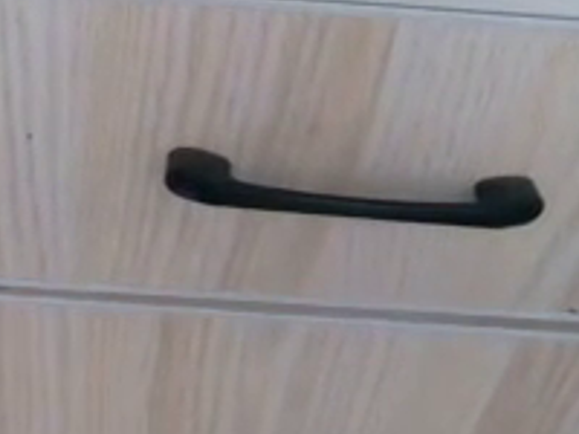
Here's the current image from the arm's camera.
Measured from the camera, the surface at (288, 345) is 38.3 centimetres away.
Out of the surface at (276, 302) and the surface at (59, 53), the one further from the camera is the surface at (276, 302).
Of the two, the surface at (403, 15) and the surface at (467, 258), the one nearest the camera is the surface at (403, 15).
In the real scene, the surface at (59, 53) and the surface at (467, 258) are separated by 16.5 centimetres, point to point.
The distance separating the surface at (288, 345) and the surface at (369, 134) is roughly 10.5 centimetres.
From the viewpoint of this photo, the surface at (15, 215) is 32.7 centimetres away.
